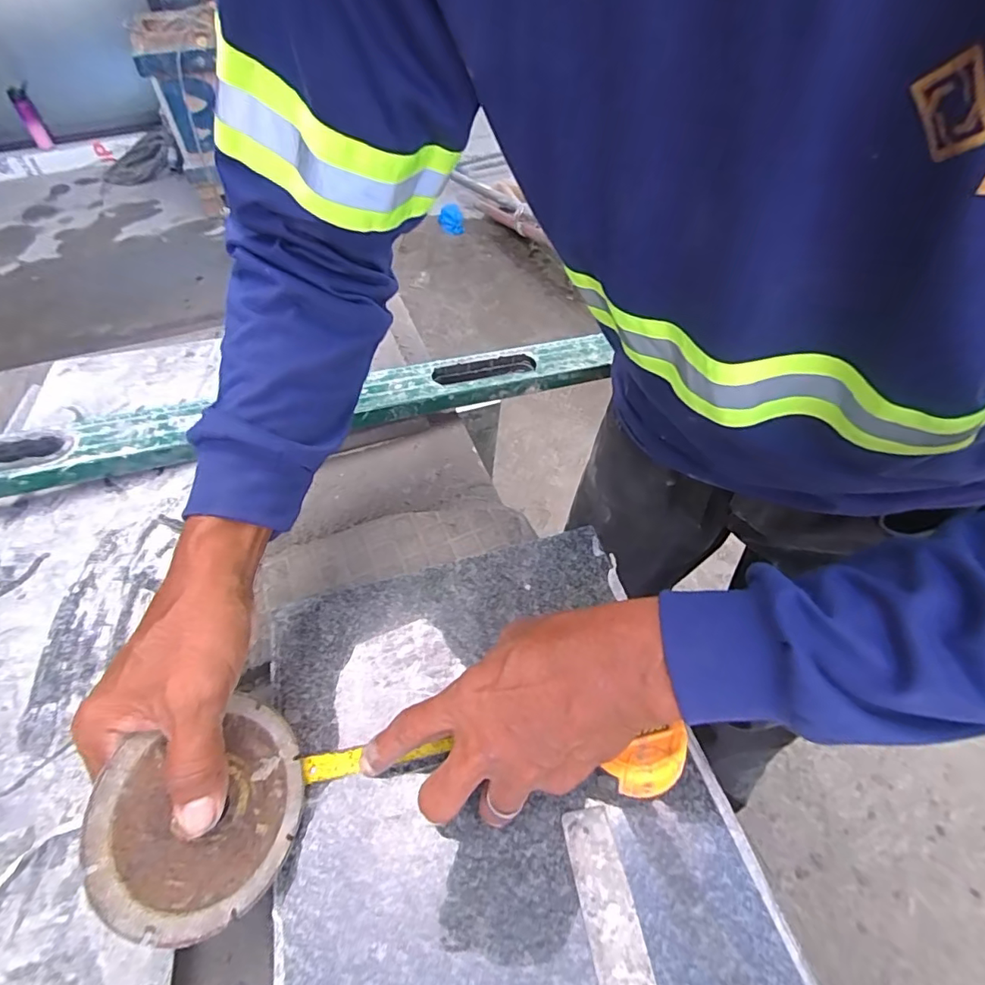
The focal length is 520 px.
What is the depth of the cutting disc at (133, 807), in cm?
26.1
